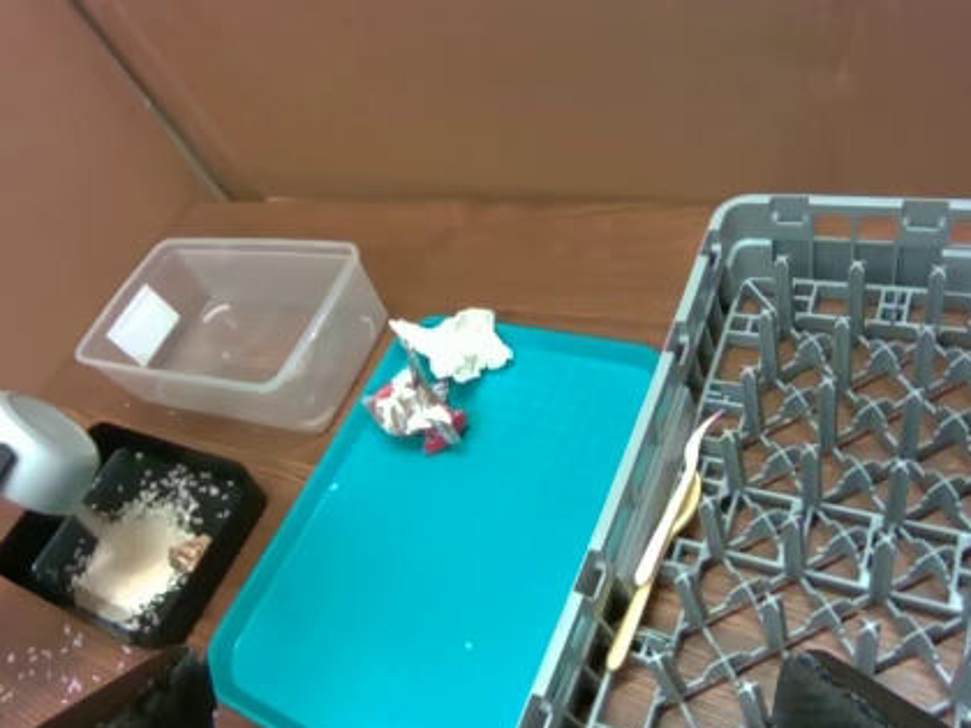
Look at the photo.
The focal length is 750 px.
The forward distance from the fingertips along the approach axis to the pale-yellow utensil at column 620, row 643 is 320 mm.
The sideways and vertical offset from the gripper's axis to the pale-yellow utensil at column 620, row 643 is 83 mm right and 276 mm down.
